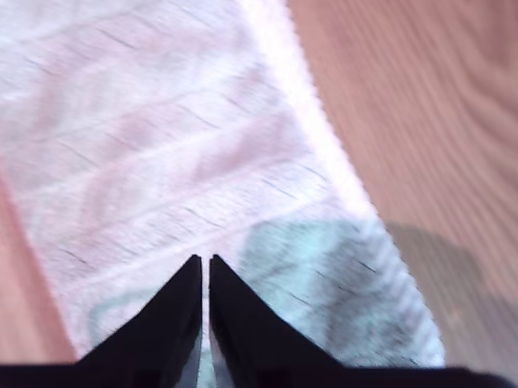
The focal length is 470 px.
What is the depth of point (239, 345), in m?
0.085
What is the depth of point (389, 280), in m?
0.206
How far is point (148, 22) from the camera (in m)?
0.207
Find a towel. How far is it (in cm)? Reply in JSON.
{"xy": [125, 54], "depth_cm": 20.7}
